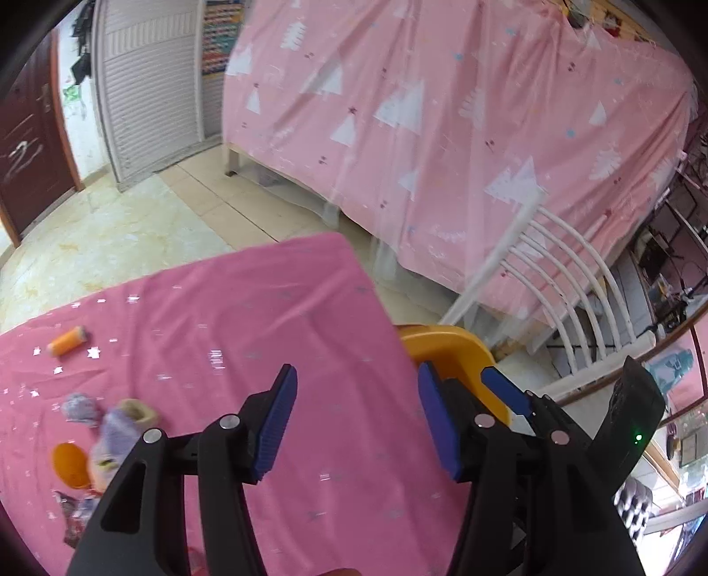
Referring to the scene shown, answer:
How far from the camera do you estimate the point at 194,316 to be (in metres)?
0.22

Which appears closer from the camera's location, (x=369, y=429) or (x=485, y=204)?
(x=369, y=429)

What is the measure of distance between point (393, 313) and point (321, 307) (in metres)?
0.95

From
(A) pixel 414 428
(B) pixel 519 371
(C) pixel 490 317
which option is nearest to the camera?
(A) pixel 414 428

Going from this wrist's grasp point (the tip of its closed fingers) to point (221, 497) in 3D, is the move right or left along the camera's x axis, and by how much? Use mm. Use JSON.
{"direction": "left", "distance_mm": 31}

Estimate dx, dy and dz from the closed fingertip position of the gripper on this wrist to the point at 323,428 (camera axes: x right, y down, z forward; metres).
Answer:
(-0.025, 0.064, 0.064)

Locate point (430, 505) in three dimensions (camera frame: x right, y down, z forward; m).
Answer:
(0.061, 0.166, 0.169)

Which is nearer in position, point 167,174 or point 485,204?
point 485,204

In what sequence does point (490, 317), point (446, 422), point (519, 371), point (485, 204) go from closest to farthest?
point (446, 422) → point (485, 204) → point (490, 317) → point (519, 371)

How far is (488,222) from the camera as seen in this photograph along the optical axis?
2.905ft

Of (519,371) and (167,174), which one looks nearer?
(519,371)

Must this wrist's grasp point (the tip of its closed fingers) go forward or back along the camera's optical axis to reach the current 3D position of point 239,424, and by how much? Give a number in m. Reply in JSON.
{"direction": "back", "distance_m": 0.058}

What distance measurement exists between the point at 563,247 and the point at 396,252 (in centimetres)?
73.1

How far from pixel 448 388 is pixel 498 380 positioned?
5.73 inches

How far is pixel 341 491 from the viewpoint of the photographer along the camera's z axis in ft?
0.55

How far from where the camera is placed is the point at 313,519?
0.494 feet

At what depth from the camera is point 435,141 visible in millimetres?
800

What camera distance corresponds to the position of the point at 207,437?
65 millimetres

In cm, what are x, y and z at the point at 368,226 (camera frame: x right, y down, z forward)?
(5.2, -31.5, 110.4)

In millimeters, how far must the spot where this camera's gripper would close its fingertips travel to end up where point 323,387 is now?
94

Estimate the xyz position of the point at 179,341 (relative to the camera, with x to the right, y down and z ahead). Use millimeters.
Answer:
(-157, 35, 203)

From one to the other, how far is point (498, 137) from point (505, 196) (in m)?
0.23

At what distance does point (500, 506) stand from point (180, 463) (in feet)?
0.29

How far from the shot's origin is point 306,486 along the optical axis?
0.17 m

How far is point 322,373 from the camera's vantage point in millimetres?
220

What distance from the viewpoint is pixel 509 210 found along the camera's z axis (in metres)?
0.85

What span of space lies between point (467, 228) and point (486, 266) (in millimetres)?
462
